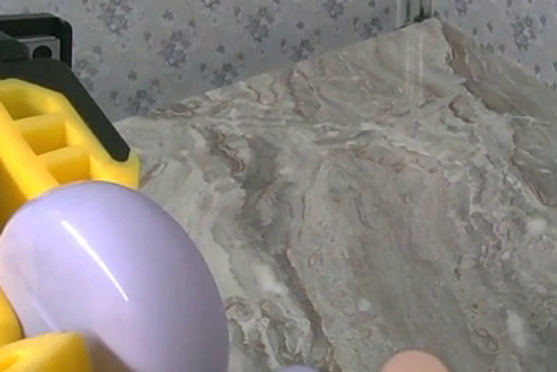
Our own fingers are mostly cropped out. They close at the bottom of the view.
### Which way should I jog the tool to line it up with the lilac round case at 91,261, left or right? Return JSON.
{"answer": "left"}

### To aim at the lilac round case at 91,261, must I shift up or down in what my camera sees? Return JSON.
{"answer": "up"}

